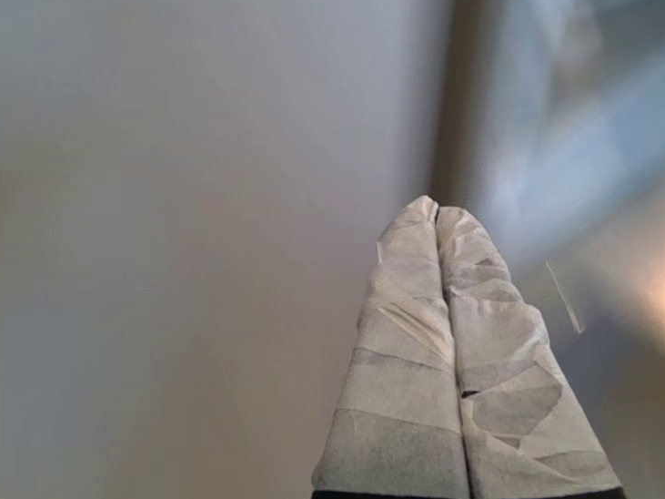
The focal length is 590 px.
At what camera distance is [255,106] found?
0.875ft

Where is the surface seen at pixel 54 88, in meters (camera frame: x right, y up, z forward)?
(-0.110, 0.064, 0.245)

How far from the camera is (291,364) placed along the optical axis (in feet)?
1.355

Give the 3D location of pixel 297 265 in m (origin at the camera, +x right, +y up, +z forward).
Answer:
(-0.020, -0.009, 0.345)

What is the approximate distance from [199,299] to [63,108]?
132 millimetres

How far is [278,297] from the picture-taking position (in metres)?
0.361

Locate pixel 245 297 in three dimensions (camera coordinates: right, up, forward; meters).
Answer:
(-0.051, -0.028, 0.354)

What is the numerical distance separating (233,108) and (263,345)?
0.174 metres

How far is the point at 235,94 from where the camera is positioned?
10.26 inches

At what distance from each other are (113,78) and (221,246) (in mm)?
106

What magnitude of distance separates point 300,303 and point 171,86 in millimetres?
161

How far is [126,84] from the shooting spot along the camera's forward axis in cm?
25.0

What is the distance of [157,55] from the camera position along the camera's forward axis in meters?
0.243

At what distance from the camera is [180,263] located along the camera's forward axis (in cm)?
32.7

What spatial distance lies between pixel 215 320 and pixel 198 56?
0.548 ft

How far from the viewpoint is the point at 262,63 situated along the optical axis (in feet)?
0.826

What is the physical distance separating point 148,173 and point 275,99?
6.9cm

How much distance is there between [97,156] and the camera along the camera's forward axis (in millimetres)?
271
